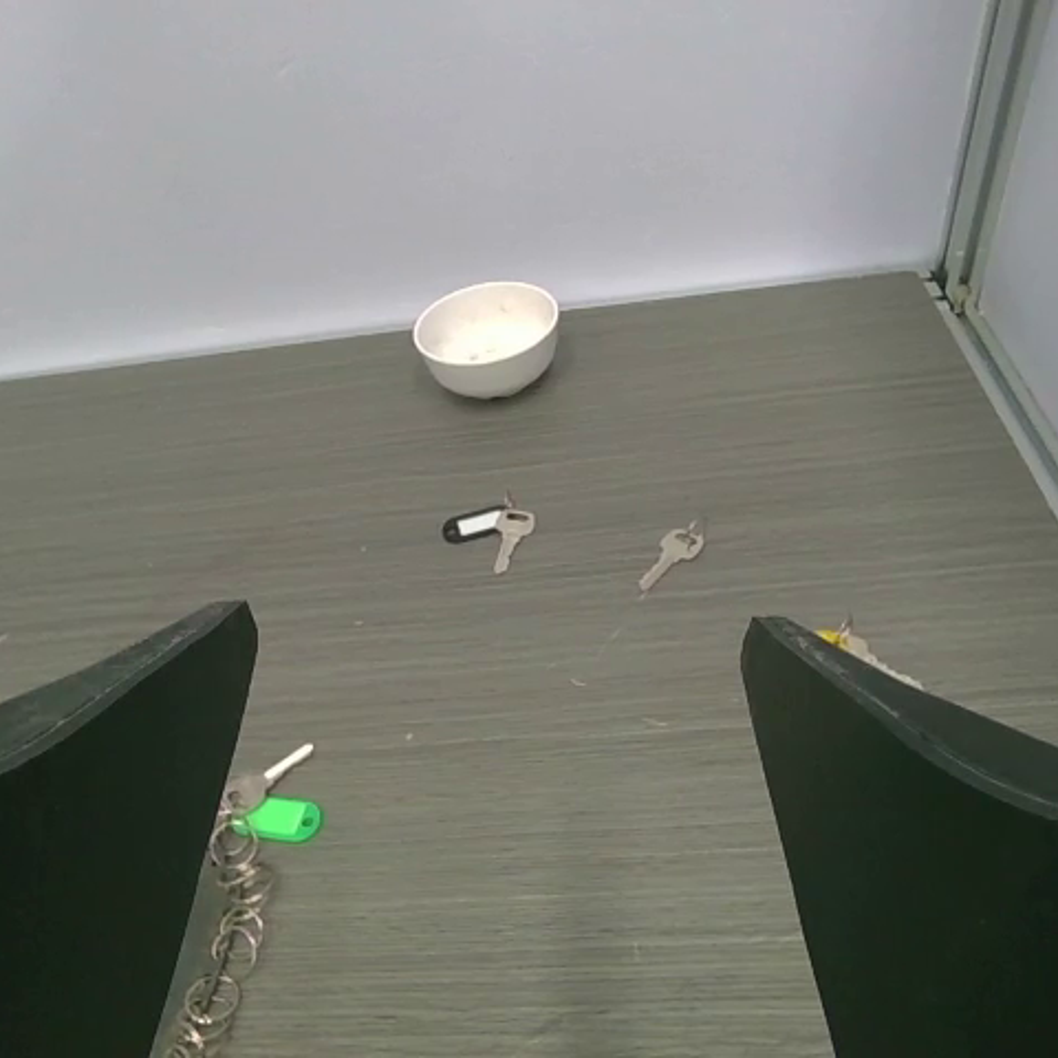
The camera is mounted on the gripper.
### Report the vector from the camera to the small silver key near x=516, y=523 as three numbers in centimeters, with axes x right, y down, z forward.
(0.6, -0.3, 55.8)

